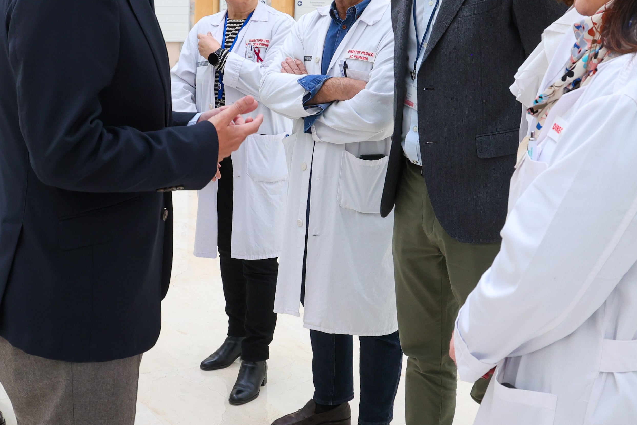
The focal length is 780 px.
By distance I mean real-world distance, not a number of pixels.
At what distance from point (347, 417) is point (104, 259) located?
5.95ft

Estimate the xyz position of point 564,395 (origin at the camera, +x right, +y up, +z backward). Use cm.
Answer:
(38, -28, -130)

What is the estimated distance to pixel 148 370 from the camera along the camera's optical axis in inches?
134

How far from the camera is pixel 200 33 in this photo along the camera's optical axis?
360 centimetres

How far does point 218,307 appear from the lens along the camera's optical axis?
417 cm

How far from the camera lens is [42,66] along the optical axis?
4.11 feet

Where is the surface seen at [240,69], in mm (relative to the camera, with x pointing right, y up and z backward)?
(-329, 605, -3234)

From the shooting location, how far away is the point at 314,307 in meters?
2.82

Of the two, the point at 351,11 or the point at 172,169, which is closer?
the point at 172,169

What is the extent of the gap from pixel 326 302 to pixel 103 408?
4.45ft

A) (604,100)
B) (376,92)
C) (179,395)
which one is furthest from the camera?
(179,395)

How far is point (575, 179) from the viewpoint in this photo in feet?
3.89

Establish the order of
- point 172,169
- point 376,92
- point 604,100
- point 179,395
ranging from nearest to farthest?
point 604,100, point 172,169, point 376,92, point 179,395

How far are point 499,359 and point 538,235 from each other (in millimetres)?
256

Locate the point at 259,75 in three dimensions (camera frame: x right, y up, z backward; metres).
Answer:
(-0.24, 0.56, -3.16)

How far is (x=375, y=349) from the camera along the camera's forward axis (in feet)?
9.16

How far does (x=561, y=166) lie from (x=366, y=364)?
5.67ft

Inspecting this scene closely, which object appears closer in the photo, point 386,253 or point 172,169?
point 172,169

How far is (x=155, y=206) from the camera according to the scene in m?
1.56

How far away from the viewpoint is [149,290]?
156cm

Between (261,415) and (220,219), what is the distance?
0.87 metres

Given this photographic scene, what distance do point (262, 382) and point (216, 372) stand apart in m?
0.25

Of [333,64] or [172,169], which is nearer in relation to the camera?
[172,169]
